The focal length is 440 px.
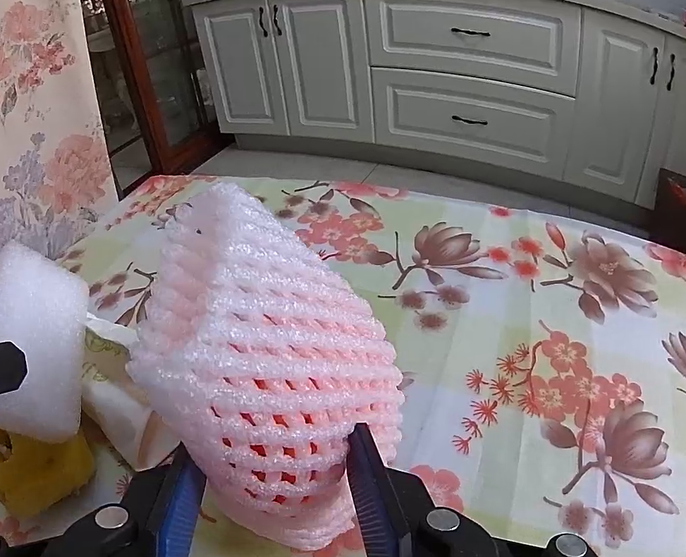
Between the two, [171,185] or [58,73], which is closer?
[171,185]

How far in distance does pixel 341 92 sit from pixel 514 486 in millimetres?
1642

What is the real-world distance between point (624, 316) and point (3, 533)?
0.384 m

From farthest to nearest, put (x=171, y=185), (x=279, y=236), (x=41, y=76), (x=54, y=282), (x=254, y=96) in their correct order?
(x=254, y=96)
(x=41, y=76)
(x=171, y=185)
(x=54, y=282)
(x=279, y=236)

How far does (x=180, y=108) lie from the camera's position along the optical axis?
191.6 cm

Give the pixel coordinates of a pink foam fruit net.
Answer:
(267, 352)

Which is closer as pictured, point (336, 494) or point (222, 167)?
point (336, 494)

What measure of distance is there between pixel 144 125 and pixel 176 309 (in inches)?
77.31

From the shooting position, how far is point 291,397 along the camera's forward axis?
92 mm

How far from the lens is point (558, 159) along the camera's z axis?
1.385 meters

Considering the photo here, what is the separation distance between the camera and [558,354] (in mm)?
220

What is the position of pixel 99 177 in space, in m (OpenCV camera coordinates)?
(-0.372, -0.170, 0.592)

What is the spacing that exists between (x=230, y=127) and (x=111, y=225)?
5.648 feet

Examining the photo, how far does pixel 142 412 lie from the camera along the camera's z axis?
178mm

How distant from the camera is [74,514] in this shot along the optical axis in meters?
0.157

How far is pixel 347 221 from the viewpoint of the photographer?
32.6 centimetres

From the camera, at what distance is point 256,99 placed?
175.7 centimetres

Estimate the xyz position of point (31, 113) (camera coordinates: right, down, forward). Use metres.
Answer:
(-0.415, -0.247, 0.458)
